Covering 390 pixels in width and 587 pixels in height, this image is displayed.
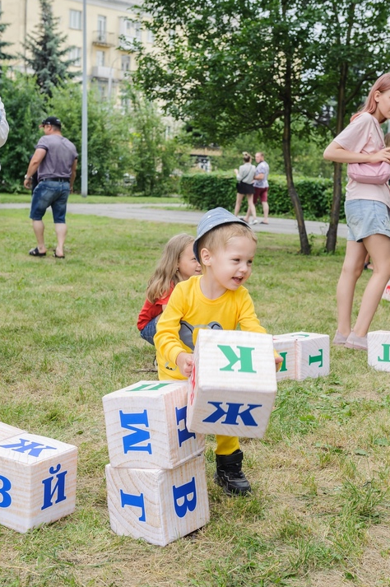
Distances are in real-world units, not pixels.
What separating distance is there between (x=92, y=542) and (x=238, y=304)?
1.10 meters

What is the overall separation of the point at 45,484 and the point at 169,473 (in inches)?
17.9

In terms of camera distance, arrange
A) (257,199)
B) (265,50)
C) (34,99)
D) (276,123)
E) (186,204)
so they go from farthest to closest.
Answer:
(34,99), (186,204), (257,199), (276,123), (265,50)

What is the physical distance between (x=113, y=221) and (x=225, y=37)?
26.0 feet

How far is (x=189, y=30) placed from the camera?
35.6 ft

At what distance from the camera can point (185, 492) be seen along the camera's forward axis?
2.67m

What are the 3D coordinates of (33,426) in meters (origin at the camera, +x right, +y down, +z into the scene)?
(-0.80, 0.66, 3.63)

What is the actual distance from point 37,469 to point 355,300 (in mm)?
5615

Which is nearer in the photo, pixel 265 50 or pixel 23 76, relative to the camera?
pixel 265 50

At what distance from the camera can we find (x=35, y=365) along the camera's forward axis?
477 cm

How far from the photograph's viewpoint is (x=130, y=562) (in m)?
2.45

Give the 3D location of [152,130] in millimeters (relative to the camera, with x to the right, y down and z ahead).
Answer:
(-2000, -7689, 34405)

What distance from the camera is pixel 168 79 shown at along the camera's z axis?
11.2 meters

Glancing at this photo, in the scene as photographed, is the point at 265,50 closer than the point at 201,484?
No

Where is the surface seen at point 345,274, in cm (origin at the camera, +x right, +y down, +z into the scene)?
(115, -15, 559)

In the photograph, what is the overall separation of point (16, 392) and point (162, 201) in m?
26.5

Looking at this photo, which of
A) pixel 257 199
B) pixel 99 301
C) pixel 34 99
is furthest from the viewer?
pixel 34 99

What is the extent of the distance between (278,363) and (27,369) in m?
2.47

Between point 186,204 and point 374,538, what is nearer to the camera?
point 374,538

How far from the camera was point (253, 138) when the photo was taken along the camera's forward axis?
31.2m

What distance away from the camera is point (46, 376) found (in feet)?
14.8

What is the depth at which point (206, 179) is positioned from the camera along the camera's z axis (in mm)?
25093

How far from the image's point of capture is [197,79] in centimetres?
1072
